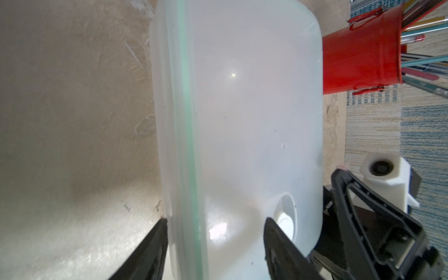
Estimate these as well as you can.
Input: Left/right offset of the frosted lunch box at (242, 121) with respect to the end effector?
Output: right: 0.017 m
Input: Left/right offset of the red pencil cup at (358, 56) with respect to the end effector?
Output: right: 0.192 m
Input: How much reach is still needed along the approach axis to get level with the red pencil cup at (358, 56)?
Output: 0.170 m
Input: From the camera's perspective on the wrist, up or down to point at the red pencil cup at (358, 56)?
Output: up
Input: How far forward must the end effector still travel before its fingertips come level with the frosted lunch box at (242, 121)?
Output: 0.035 m
